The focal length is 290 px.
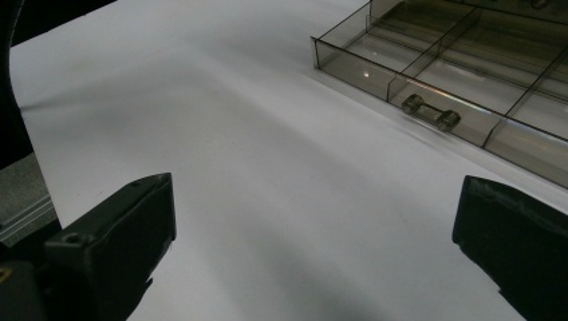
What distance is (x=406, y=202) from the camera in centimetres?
16.9

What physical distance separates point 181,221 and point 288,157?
0.08 m

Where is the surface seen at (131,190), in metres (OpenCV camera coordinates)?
(-0.039, 0.008, 0.075)

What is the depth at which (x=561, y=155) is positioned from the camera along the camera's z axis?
0.17 meters

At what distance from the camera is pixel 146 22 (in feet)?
1.33

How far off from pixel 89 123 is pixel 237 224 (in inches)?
7.96

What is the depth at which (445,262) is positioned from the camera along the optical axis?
0.476 feet

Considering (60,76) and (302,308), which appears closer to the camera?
(302,308)

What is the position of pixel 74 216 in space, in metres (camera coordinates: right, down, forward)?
(-0.153, 0.041, 0.211)

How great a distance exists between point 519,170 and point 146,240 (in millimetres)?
195

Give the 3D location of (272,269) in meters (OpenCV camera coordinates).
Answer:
(-0.006, 0.060, 0.160)

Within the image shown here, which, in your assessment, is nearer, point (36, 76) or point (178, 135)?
point (178, 135)

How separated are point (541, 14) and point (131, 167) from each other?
307 mm

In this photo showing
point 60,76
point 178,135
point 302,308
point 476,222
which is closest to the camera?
point 476,222

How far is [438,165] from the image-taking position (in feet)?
0.59

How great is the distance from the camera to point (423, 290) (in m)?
0.14

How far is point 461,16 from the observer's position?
0.26 meters

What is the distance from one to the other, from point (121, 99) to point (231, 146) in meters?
0.15

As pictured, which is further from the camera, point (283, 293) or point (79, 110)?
point (79, 110)

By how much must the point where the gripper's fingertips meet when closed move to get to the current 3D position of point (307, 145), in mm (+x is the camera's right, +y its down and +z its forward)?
(8, -18, 98)

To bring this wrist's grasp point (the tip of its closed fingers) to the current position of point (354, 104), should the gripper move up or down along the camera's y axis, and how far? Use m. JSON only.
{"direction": "up", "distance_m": 0.050}

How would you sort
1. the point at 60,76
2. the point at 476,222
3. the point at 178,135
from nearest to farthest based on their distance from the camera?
the point at 476,222, the point at 178,135, the point at 60,76

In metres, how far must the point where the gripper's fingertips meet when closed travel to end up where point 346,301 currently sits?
0.07

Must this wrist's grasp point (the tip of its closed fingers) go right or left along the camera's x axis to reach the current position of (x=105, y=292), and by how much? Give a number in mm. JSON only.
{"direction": "left", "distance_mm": 45}

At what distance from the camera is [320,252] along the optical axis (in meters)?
0.16

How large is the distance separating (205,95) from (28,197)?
1.18 metres

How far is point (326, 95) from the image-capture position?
0.24 metres
